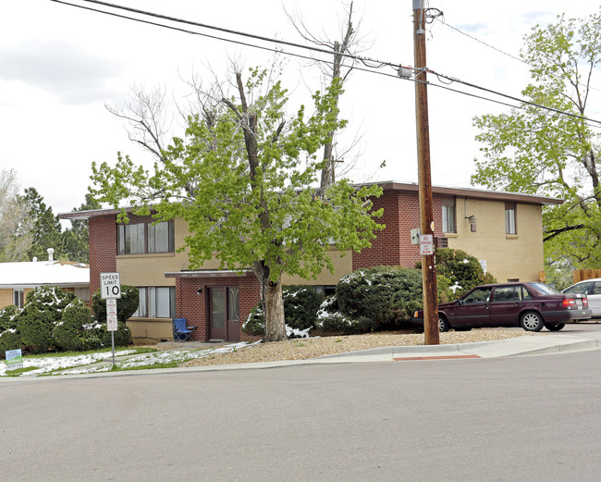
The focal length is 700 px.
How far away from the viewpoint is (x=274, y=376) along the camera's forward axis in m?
14.0

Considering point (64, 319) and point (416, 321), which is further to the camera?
point (64, 319)

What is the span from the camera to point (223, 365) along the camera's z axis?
57.9 feet

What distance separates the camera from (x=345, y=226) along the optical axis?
19.6 meters

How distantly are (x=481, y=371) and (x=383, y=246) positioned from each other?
1293cm

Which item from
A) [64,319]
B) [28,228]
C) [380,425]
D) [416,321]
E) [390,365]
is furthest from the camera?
[28,228]

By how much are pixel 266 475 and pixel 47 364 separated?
20.3 meters

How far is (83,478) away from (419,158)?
1207 cm

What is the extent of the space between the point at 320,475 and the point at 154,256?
86.3ft

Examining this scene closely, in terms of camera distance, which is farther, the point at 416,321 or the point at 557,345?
the point at 416,321

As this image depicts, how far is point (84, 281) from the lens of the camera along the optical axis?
38.0m

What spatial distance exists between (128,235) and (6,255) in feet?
123

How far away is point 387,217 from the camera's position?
2525 centimetres

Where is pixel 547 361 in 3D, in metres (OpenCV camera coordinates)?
(4.89, 2.37, 13.80)

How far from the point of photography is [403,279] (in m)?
22.9

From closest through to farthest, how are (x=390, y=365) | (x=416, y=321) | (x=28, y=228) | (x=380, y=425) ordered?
1. (x=380, y=425)
2. (x=390, y=365)
3. (x=416, y=321)
4. (x=28, y=228)

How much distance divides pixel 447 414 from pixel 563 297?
1262cm

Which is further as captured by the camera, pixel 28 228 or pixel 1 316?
pixel 28 228

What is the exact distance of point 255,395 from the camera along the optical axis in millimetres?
10914

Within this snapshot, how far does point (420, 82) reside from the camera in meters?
16.5

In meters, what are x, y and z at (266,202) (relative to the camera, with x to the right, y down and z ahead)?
(-0.96, -1.11, 19.89)

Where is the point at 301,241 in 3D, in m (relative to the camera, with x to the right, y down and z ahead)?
(0.04, 0.03, 20.27)

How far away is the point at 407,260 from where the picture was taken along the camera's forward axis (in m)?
25.3
